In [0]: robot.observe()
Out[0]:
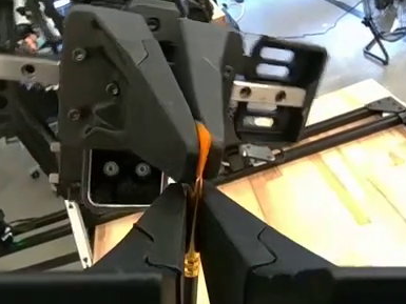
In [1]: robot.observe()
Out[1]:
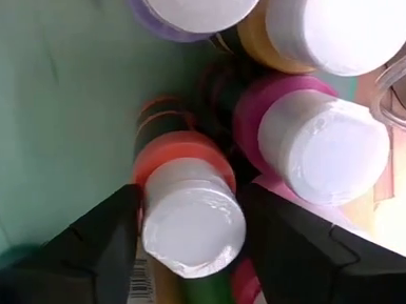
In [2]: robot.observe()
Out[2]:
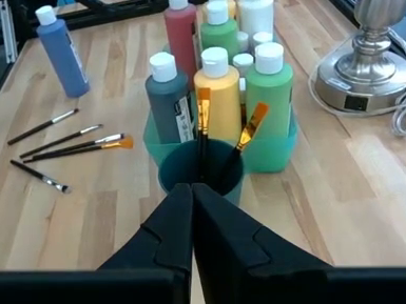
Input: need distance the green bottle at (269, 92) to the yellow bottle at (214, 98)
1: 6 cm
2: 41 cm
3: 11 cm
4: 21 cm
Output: 1
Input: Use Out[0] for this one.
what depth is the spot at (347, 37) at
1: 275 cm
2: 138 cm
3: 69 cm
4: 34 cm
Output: 1
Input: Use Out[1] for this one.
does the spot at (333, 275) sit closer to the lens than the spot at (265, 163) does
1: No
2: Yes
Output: 2
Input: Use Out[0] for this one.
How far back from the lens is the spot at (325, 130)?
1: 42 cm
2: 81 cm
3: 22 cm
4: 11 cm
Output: 2
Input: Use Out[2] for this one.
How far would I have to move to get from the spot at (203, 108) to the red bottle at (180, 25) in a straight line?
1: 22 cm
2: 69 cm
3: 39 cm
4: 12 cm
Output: 1
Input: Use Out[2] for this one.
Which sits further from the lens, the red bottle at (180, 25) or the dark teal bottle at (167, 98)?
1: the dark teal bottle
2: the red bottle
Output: 2
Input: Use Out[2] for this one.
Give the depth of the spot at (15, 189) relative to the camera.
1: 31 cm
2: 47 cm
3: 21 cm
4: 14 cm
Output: 2
